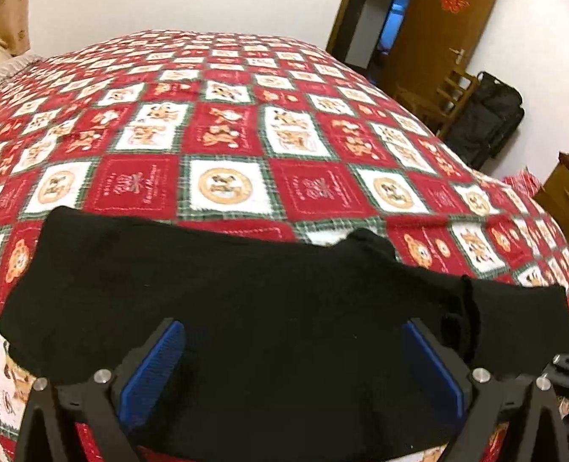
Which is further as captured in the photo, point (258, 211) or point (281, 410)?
point (258, 211)

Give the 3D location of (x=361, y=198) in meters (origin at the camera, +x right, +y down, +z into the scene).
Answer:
(0.083, -0.036, 0.271)

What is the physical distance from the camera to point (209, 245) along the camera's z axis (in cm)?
17.6

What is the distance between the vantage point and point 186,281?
0.153 metres

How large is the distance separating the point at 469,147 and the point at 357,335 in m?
1.928

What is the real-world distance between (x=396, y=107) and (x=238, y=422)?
70.0 centimetres

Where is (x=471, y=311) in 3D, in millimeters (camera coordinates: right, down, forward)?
(156, 65, 168)

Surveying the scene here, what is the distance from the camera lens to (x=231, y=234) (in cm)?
19.0

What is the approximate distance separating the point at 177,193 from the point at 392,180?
0.827 ft

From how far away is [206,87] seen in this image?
394mm

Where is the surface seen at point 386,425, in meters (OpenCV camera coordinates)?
(0.059, 0.112, 0.111)

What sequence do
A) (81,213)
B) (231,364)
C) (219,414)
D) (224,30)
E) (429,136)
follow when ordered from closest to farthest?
1. (219,414)
2. (231,364)
3. (81,213)
4. (429,136)
5. (224,30)

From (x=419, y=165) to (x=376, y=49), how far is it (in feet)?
14.227

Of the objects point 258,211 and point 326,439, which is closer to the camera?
point 326,439

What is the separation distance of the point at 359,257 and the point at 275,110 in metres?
0.294

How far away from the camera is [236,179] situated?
25.2cm

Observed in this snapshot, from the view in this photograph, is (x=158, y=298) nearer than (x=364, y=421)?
No

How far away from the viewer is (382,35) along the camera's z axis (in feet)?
10.242

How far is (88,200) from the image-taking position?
19.2 cm

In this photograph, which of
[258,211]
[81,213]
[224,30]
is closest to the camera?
[81,213]

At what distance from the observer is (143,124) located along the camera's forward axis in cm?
29.1

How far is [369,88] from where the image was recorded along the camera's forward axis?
0.634 m

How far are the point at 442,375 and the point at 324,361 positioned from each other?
0.081 meters
